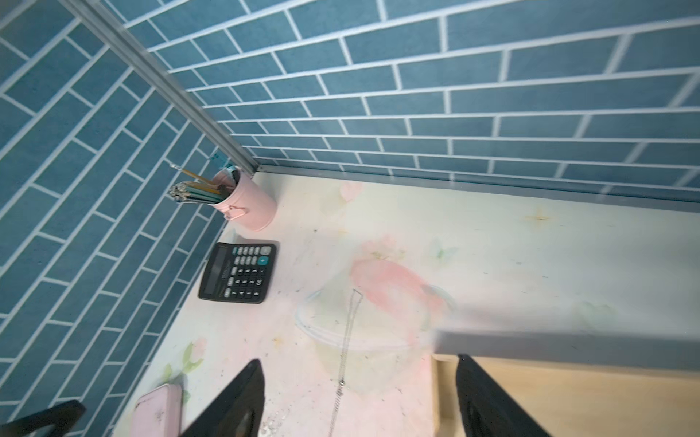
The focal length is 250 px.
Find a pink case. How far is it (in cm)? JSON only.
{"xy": [156, 410], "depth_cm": 43.6}
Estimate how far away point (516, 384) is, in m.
0.304
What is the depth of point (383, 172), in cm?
53.4
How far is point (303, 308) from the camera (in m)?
0.454
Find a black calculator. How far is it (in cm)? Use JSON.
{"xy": [237, 276], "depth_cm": 51.3}
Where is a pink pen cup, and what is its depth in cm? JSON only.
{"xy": [249, 207], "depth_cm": 51.9}
